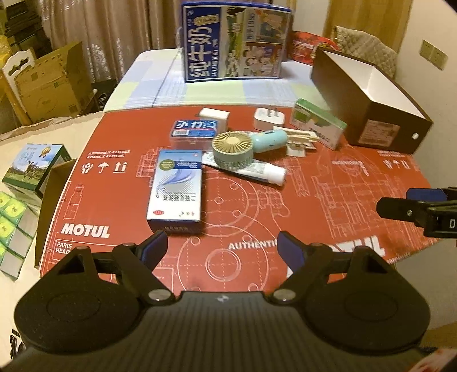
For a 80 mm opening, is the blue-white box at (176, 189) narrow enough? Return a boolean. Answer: True
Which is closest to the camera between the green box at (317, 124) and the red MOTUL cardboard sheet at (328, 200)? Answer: The red MOTUL cardboard sheet
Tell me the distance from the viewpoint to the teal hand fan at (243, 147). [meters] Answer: 0.310 m
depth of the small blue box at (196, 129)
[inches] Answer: 13.9 in
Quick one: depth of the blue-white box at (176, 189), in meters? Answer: 0.264 m
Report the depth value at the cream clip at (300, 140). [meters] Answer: 0.355 m
